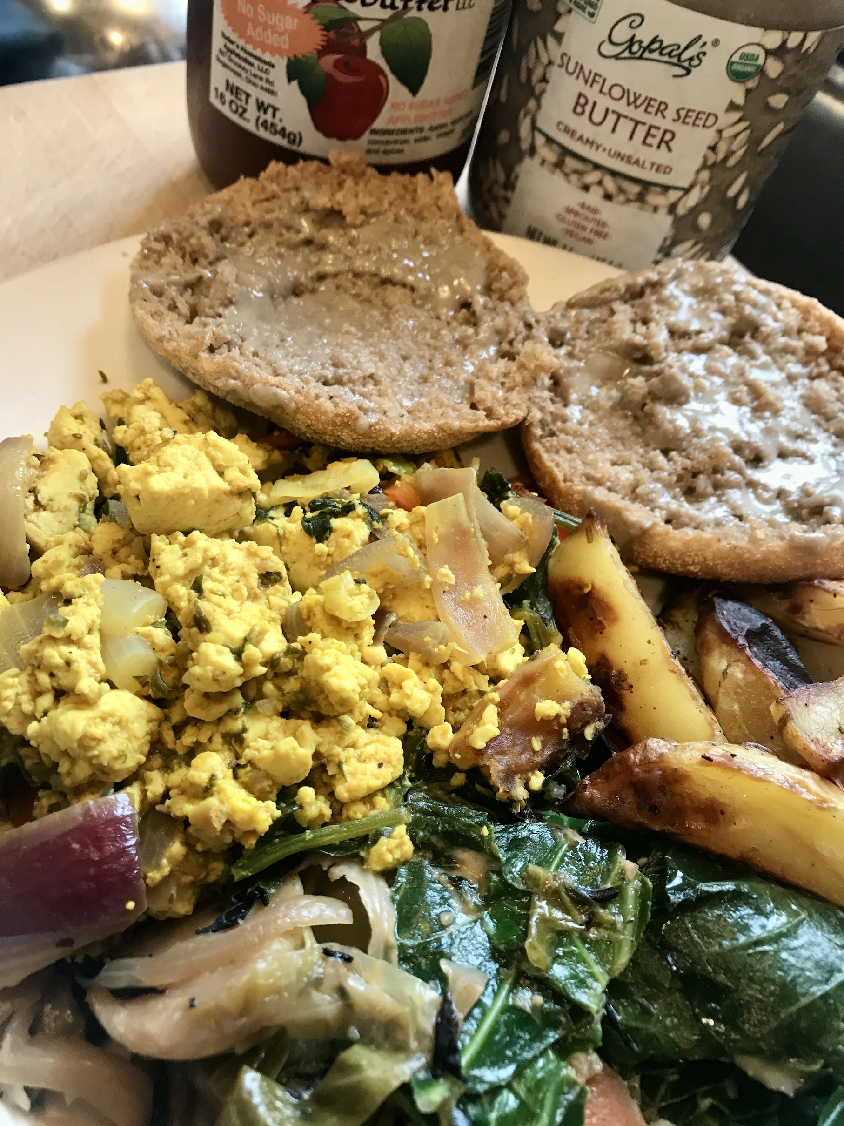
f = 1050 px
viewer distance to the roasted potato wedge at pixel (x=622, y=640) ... 20.8 cm
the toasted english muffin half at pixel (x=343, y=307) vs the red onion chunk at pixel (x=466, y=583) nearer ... the red onion chunk
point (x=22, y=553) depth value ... 18.7 cm
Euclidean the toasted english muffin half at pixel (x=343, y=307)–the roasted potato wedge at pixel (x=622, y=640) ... 9.8 cm
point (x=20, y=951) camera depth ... 16.4 cm
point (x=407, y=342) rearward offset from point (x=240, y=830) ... 7.2 cm
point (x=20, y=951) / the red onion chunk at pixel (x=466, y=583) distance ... 9.9 cm
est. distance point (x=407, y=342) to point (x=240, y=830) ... 12.1 cm
